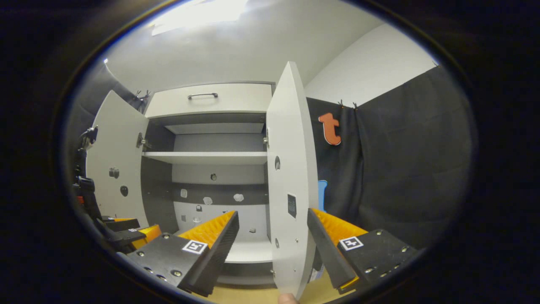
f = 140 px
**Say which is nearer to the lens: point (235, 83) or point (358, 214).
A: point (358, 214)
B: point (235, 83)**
B

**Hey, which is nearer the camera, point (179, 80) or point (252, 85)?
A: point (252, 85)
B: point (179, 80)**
A

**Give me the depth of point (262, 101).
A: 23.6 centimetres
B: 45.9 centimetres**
B

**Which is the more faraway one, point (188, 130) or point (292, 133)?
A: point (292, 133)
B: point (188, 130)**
B

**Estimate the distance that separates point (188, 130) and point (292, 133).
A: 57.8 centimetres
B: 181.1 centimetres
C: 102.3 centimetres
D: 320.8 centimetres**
A

